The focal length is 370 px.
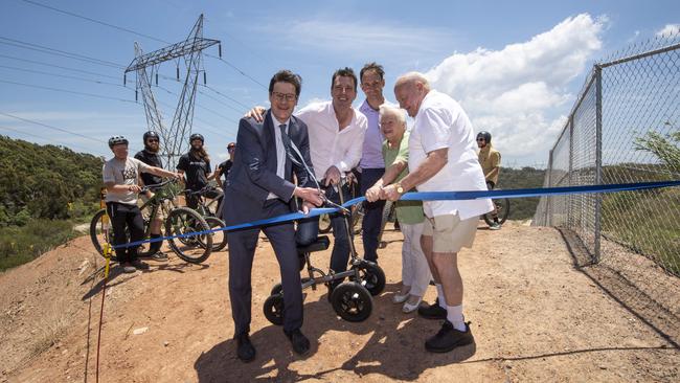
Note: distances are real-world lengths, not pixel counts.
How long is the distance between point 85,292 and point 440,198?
5.55 meters

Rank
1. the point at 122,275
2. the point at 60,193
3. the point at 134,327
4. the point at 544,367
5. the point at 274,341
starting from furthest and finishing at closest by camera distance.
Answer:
1. the point at 60,193
2. the point at 122,275
3. the point at 134,327
4. the point at 274,341
5. the point at 544,367

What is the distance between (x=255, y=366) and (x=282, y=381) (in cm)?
35

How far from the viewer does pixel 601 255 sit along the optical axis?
195 inches

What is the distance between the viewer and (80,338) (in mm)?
4309

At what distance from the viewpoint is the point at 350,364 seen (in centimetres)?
303

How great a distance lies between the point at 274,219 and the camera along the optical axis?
2941mm

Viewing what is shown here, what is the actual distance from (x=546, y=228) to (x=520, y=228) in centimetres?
45

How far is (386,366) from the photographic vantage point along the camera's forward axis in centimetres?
294

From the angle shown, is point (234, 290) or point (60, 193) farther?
point (60, 193)

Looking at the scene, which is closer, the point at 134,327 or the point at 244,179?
the point at 244,179

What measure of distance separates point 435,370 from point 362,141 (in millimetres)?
2214

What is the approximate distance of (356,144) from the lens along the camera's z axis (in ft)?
12.6

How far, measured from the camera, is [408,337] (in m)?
3.31

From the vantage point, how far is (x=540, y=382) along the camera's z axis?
259 centimetres

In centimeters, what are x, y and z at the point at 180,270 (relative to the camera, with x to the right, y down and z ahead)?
(-247, 122, 575)

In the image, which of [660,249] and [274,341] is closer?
[274,341]

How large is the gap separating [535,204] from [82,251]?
40380 mm

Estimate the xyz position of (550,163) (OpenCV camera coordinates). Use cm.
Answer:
(643, -85, 1131)

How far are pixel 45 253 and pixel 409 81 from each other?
9.09 metres

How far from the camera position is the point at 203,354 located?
348cm

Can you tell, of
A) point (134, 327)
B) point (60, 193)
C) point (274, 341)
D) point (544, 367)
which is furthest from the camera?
point (60, 193)

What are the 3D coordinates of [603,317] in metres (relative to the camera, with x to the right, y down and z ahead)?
(2.41, 1.15, 3.40)
